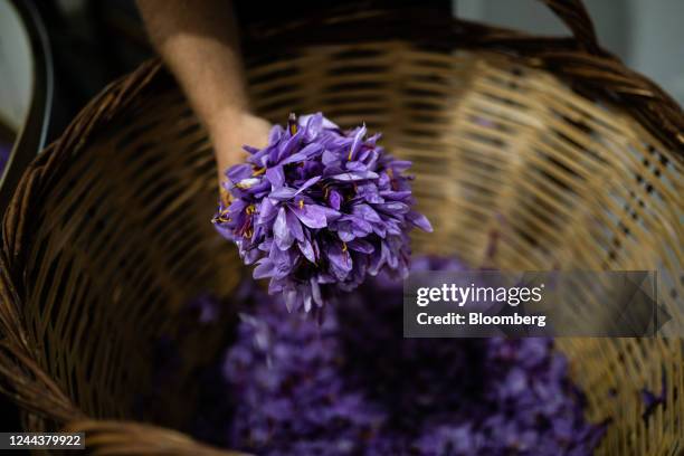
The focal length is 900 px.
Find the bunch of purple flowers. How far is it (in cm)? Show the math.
Pixel: (319, 211)
Opposite edges: (220, 207), (426, 218)
Size in pixels = sqrt((426 - 220)**2 + (218 - 207)**2) = 206 px
Physical size ~ 16.4 cm
Distance from the camera = focal length * physical size / size in pixels = 900 * 16.4 / 206 = 71.7 cm
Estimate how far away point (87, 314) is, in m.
0.851
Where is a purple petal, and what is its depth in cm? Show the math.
Pixel: (355, 176)
Opposite edges: (332, 177), (377, 174)
Size in pixels = sqrt((377 - 332)**2 + (177 - 174)**2) = 45 px
Physical size ~ 3.5 cm
Distance from the camera = focal length * physical size / size in pixels = 900 * 3.5 / 45 = 70.0 cm
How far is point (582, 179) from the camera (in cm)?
94.2
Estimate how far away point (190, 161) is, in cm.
96.7
